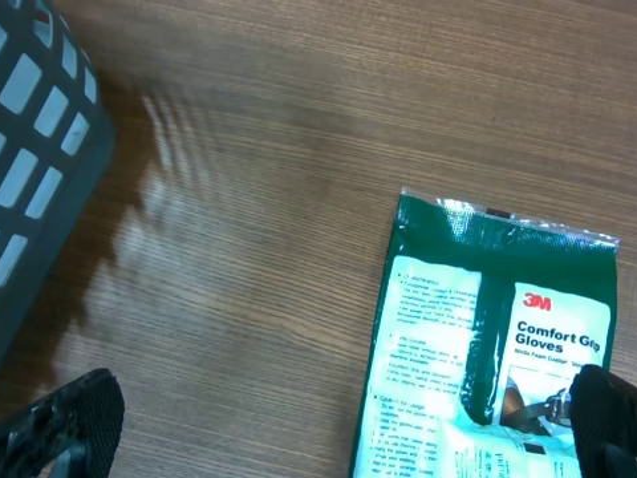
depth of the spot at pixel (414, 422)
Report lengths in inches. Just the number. 8.8
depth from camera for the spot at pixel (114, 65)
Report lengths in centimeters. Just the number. 30.0
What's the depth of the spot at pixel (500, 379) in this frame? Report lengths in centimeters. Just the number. 22.9
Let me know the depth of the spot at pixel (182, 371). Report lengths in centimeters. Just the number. 25.3
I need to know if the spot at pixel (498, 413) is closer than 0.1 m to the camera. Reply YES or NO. NO
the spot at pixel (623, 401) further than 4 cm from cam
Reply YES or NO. YES
